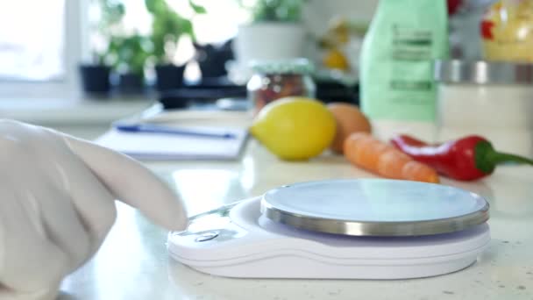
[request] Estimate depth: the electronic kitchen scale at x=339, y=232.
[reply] 30.3 inches.
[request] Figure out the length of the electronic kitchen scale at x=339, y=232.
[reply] 8.3 inches.
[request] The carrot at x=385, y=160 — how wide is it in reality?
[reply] 1.2 inches.
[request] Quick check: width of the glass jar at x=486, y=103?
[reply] 4.3 inches.
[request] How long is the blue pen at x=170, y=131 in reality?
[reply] 5.6 inches.
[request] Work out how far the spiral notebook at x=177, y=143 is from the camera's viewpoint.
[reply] 50.9 inches.
